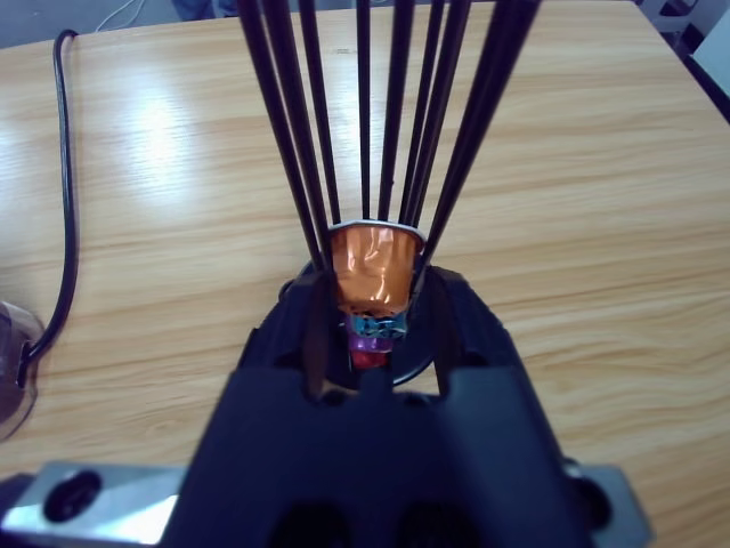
I need the actual distance from the spot at pixel [16, 191] to the spot at pixel [541, 375], not the on-screen one. (Unit: millimeters)
In the real scene, the spot at pixel [16, 191] and the spot at pixel [541, 375] are separated by 423 mm, point to point.
Depth estimate for the spot at pixel [105, 251], please. (Unit: millimeters)
Along the camera's viewing axis, the spot at pixel [105, 251] is 245 mm out.
need distance the spot at pixel [608, 164] to the spot at pixel [699, 231]
(Unit: millimeters)
In the real scene, the spot at pixel [608, 164] and the spot at pixel [699, 231] are separated by 91 mm, point to point.
If I'm looking through this camera, how far away is the spot at pixel [131, 460], in millimeters?
From the lens, the spot at pixel [131, 460] is about 194 mm away.
What's the z-distance of the spot at pixel [608, 164] from the camera, in millimeters?
The range from the camera to the spot at pixel [608, 164] is 297 mm.
The spot at pixel [105, 251] is how far from the spot at pixel [192, 444], in millimeters?
The segment joining the spot at pixel [192, 444] and the spot at pixel [105, 251] has a length of 155 mm.
